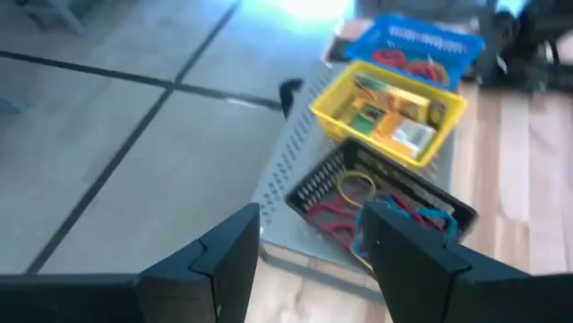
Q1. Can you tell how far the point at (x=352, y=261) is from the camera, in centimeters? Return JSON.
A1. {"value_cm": 31.5}

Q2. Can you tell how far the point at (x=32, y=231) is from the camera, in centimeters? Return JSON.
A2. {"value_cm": 162.7}

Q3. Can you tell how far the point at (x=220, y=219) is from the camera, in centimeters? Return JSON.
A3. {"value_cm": 147.4}

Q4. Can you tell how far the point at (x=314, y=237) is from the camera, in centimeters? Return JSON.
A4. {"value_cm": 33.7}

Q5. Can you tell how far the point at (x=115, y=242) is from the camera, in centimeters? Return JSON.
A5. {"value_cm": 150.3}

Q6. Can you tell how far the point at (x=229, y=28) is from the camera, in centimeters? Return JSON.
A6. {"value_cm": 240.6}

